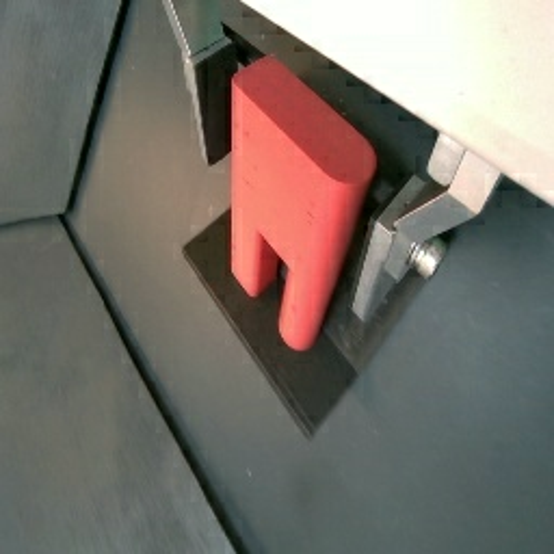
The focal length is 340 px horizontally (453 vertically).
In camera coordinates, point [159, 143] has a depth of 0.28 meters.
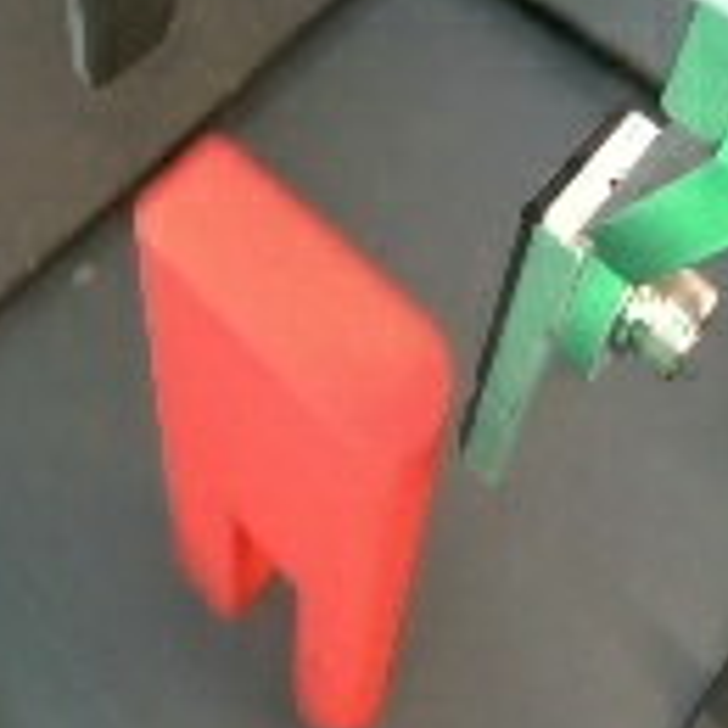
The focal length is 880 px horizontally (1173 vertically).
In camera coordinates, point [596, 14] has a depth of 0.34 meters.
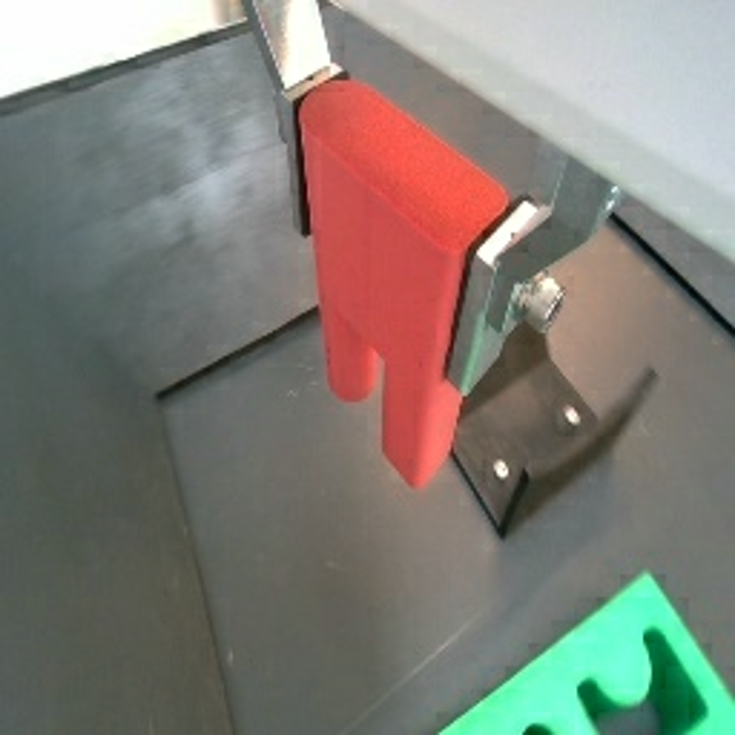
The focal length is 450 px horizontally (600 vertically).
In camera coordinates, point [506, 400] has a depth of 0.38 meters.
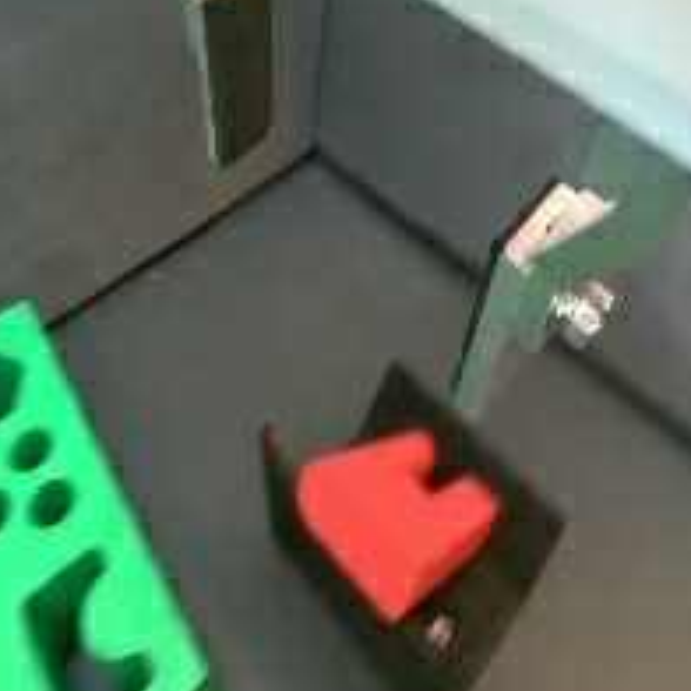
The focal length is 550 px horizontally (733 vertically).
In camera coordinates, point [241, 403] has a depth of 0.37 meters.
